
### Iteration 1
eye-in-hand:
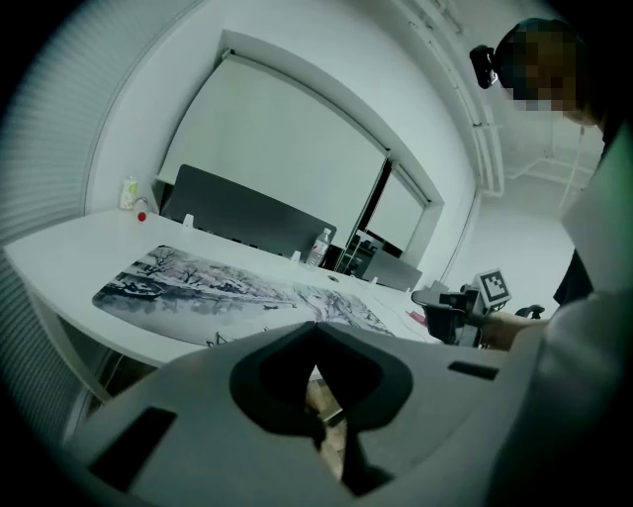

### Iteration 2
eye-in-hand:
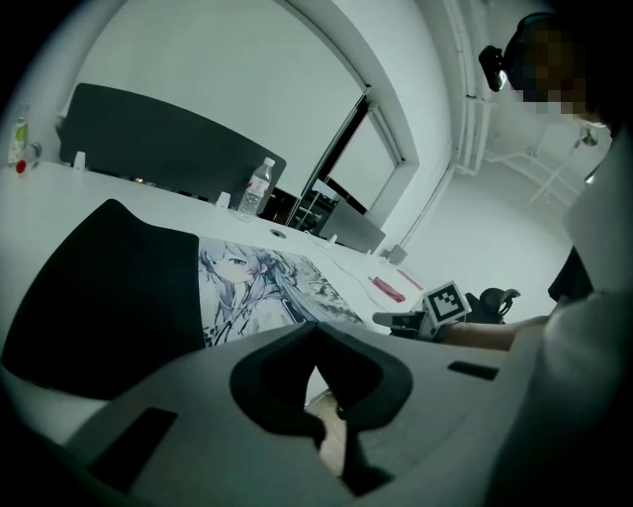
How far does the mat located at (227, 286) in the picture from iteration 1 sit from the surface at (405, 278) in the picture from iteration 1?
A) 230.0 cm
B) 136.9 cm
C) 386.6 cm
B

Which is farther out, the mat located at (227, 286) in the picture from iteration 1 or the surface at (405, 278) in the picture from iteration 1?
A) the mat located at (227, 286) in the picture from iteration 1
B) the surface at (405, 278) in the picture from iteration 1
B

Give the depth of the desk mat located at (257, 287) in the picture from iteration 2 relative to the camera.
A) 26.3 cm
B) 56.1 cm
A

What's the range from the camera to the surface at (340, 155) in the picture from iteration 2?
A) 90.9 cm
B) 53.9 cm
A

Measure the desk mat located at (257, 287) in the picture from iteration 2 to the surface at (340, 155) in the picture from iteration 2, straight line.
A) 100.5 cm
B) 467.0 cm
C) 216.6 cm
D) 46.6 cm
A

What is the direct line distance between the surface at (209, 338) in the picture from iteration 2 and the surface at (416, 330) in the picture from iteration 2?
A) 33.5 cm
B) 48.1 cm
A

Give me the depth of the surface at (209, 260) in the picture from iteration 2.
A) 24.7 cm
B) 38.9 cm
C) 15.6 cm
A

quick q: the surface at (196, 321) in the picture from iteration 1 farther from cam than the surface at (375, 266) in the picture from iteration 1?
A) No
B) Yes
A

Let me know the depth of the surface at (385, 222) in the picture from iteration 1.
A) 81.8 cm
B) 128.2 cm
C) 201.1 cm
B

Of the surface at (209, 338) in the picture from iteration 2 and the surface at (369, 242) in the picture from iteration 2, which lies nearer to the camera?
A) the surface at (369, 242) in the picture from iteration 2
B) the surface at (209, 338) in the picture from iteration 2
B

